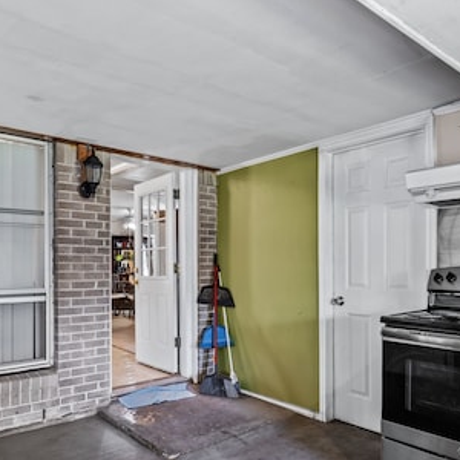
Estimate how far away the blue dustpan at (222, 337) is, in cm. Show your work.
Edges: (198, 342), (233, 342)
True size ≈ 35.2 cm
Size in pixels = 233 − 198 = 35 px
Focal length ≈ 440 px
Depth = focal length × true size ÷ size in pixels = 440 × 35.2 ÷ 35 = 442.5 cm
